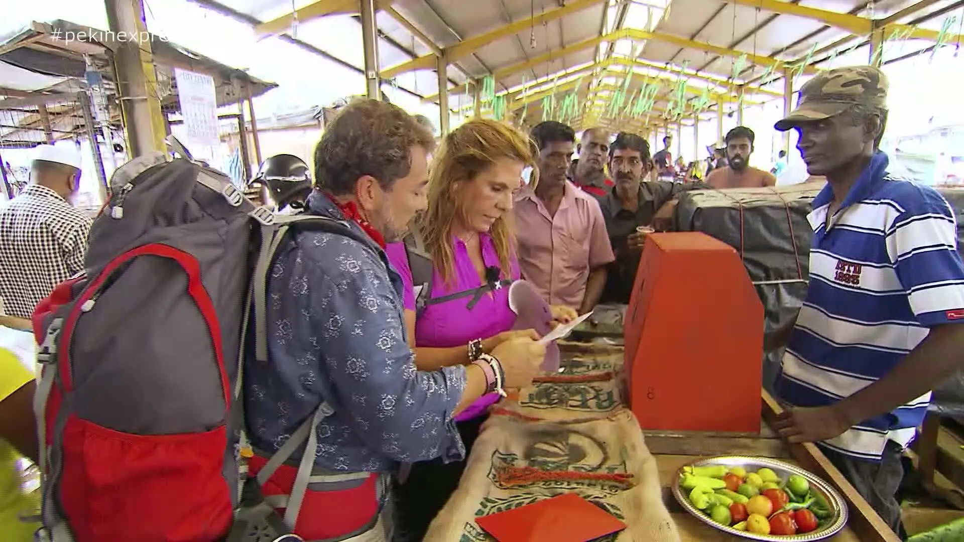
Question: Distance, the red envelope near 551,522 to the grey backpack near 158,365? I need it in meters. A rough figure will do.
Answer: Approx. 0.8 m

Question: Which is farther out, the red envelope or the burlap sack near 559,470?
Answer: The burlap sack

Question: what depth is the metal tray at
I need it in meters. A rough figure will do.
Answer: Approx. 1.5 m

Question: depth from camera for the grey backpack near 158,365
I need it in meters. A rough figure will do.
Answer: Approx. 1.0 m

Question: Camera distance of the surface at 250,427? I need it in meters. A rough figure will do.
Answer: Approx. 1.2 m

